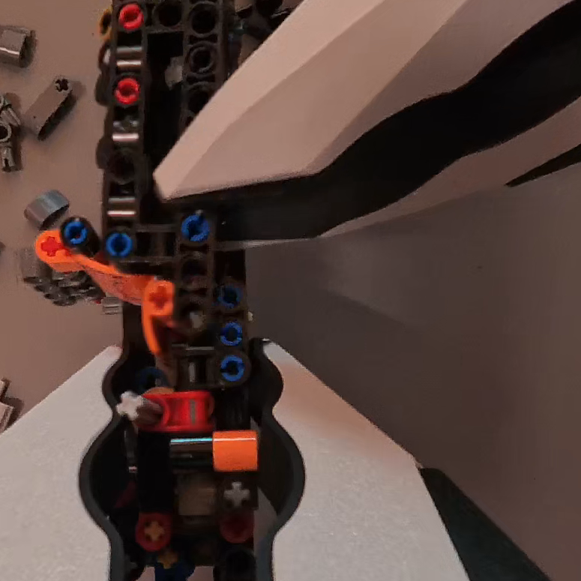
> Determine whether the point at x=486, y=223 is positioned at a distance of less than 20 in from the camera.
yes
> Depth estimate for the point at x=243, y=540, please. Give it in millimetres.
That's 114 mm.
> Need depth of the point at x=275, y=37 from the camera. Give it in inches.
Approximately 4.0 in.
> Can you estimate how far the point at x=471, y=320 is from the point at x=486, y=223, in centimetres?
Just about 3.9 cm.
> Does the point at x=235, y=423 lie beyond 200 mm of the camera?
no
